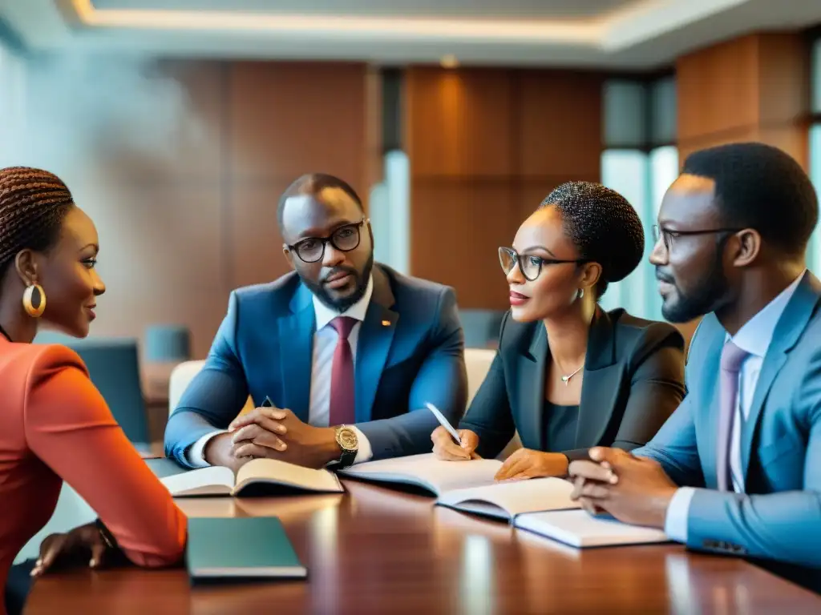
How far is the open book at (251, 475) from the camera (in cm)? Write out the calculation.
Edges: (160, 479), (335, 474)
True size ~ 31.6 cm
Size in pixels = sqrt((335 - 160)**2 + (479 - 474)**2) = 175 px
Focal length ~ 1000 px
Distance from the camera = focal length * true size / size in pixels = 1000 * 31.6 / 175 = 180.6 cm
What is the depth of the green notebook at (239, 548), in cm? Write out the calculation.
Edges: (187, 571), (306, 569)
True size ~ 15.5 cm
Size in pixels = sqrt((306 - 187)**2 + (571 - 569)**2) = 119 px
Distance from the camera = focal length * true size / size in pixels = 1000 * 15.5 / 119 = 130.3 cm
